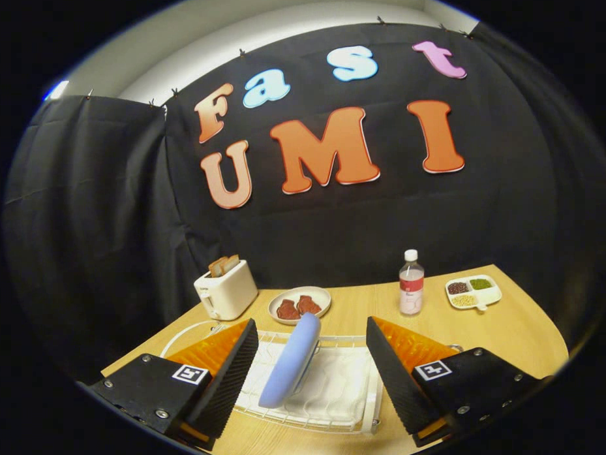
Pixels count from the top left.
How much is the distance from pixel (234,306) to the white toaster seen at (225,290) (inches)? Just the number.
2.7
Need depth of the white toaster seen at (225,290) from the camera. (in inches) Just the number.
21.4
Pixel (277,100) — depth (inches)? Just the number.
27.2
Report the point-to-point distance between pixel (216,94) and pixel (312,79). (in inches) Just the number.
19.0
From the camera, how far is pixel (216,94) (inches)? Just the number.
30.5
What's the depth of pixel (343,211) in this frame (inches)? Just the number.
27.8
